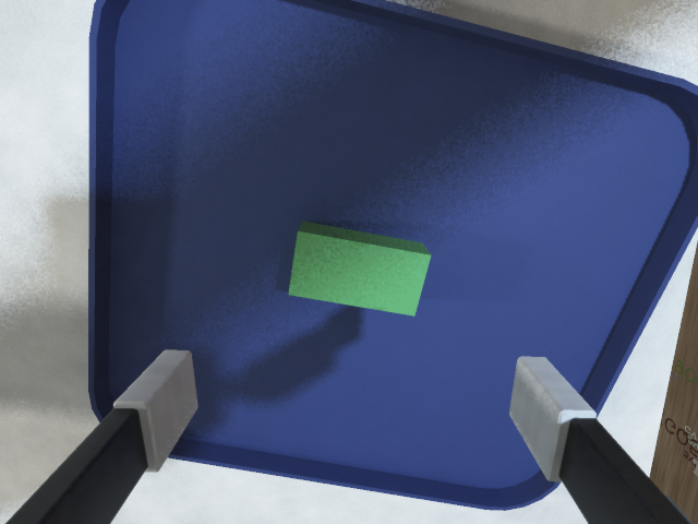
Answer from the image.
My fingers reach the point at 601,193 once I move 5.0 in right, 1.6 in up and 4.2 in forward.
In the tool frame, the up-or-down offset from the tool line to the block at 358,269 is 0.3 in up.
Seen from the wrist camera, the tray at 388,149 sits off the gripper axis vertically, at 2.5 in up.
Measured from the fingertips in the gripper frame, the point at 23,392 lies 8.1 in left, 3.2 in down and 4.2 in forward.
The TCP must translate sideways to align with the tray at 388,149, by 0.7 in right.
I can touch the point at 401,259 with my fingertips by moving 0.9 in right, 0.5 in up and 3.3 in forward.
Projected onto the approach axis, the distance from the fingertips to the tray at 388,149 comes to 4.0 in.
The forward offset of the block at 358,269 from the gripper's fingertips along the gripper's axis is 3.2 in.
